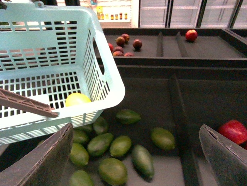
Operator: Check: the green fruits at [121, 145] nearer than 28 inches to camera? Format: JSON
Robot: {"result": true}
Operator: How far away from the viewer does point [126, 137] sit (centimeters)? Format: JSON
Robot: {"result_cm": 48.7}
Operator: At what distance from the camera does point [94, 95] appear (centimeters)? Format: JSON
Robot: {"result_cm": 43.1}
